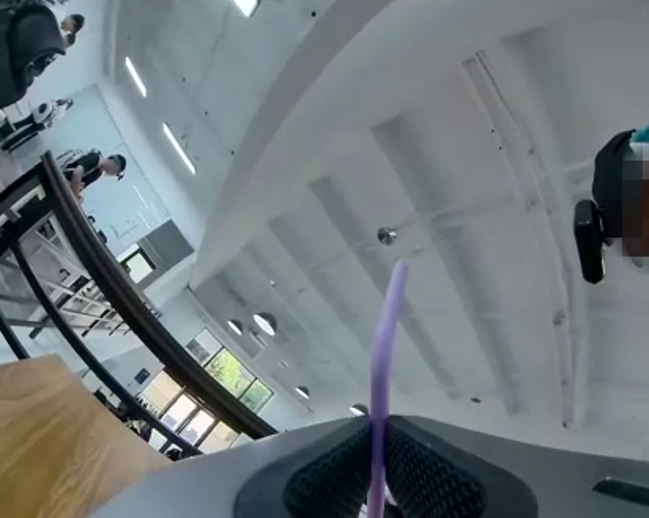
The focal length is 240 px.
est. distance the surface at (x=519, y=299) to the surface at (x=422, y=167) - 2.02 metres.
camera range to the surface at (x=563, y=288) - 1.76 metres.
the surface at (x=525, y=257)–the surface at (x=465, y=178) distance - 1.10 metres.
